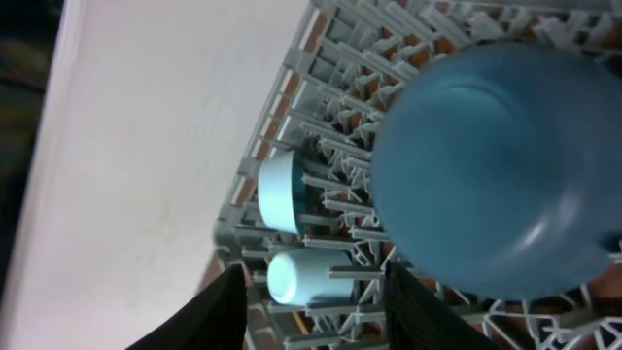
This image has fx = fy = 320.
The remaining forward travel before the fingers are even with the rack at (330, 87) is 41.7 cm.
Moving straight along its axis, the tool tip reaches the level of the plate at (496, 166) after 11.9 cm.
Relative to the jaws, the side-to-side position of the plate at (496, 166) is 12.3 cm right.
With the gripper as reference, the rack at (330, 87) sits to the right.
